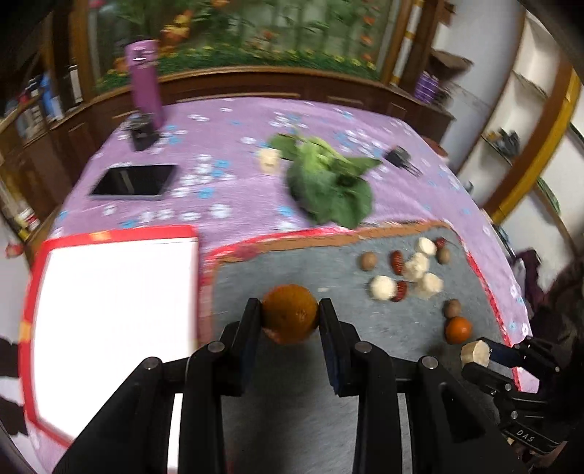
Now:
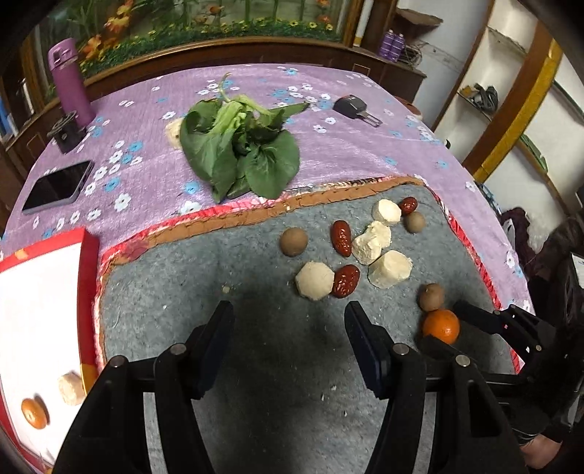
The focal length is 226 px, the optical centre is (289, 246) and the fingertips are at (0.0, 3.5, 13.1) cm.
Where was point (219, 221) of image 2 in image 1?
[315, 241]
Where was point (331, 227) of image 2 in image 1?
[389, 254]
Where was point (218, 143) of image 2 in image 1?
[316, 180]
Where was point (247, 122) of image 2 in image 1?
[335, 168]
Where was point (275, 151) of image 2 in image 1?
[356, 195]
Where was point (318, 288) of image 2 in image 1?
[384, 294]
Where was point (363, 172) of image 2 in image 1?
[409, 215]
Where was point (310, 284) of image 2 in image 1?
[379, 291]
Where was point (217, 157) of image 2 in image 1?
[316, 191]
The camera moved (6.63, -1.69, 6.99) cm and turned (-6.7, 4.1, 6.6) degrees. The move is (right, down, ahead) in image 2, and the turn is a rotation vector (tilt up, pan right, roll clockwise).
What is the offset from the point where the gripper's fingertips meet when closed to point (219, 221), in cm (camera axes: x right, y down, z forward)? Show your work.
Same point in image 1: (315, 241)
Lens distortion: small
With the camera's turn undone = (315, 241) rotated by (6.7, -4.1, -6.6) degrees = (297, 212)
Shift in x = 297 - 219 = 78 px
Pixels from centre = 297 - 289 = 8 px
Depth = (focal length × move right - pixels from centre × move ahead) / shift = (226 × 6.63 - 8 × 6.99) / 78 = (1498.38 - 55.92) / 78 = 1442.46 / 78 = 18.5 cm
Right of the camera ≈ -6.0 cm
Down from the camera ≈ -2.1 cm
From the fingertips = (right, down, depth) - fingertips = (-6.0, -2.1, 18.5) - (0.0, 3.5, 13.1) = (-6.0, -5.6, 5.4) cm
Between the fingers? no
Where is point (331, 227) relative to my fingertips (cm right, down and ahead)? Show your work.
Same point in image 1: (389, 254)
Lens distortion: too large to triangulate
Depth by eye ≈ 19.7 cm
Right of the camera = (x - centre x) × depth / focal length = (331 - 289) × 19.7 / 226 = 3.7 cm
Down from the camera = (y - centre y) × depth / focal length = (227 - 246) × 19.7 / 226 = -1.7 cm
From the fingertips = (right, down, depth) - fingertips = (3.7, -1.7, 19.7) - (0.0, 3.5, 13.1) = (3.7, -5.2, 6.6) cm
Between the fingers? no
